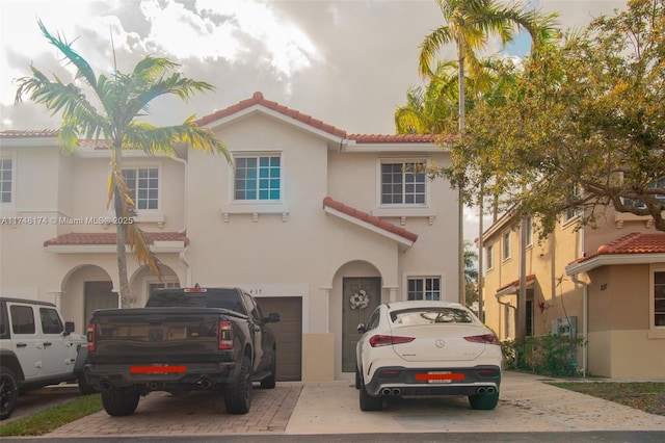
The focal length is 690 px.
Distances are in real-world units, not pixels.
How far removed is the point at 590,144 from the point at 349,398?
19.2 ft

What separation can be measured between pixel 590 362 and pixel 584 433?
393 inches

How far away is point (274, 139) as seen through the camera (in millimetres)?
16875

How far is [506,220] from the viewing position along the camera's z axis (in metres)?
24.8

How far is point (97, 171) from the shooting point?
17828 millimetres

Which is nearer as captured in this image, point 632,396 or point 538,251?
point 632,396

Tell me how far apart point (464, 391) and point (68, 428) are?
5348 millimetres

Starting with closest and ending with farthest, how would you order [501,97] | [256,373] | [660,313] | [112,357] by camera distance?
1. [112,357]
2. [256,373]
3. [660,313]
4. [501,97]

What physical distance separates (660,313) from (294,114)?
32.5 ft

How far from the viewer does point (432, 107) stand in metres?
24.5

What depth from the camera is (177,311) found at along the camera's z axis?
8984 millimetres

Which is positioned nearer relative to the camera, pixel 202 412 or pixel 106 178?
pixel 202 412

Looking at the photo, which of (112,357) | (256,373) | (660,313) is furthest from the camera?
(660,313)

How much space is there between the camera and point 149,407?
10.9 meters

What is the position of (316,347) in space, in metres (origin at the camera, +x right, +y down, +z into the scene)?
(-0.37, 2.93, 16.02)

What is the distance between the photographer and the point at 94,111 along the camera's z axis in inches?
533

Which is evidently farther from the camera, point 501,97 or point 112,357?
point 501,97

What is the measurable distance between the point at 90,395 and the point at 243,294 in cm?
365

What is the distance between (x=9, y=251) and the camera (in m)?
16.8

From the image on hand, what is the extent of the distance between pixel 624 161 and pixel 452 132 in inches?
165

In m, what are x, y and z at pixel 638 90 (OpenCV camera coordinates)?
(4.84, -2.06, 10.91)

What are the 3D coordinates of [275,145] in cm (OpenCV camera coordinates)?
(-138, -187, 1684)

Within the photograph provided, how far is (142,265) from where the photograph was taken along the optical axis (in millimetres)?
16688
